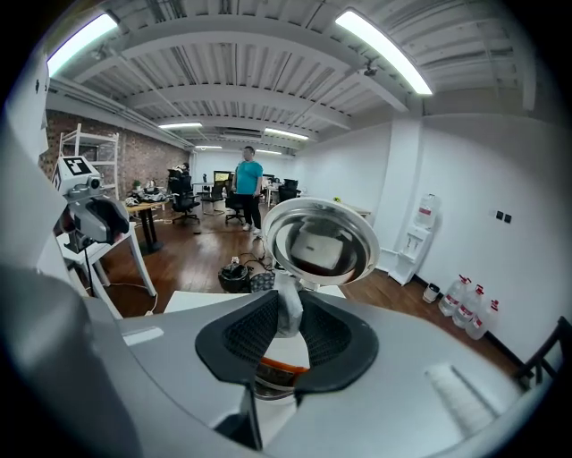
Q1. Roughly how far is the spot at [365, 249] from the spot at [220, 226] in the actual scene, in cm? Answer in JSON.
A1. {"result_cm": 326}

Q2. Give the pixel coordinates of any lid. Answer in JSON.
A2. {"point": [321, 239]}

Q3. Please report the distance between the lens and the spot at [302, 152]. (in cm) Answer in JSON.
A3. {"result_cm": 560}

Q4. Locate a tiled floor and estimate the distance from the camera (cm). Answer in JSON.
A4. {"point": null, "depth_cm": null}

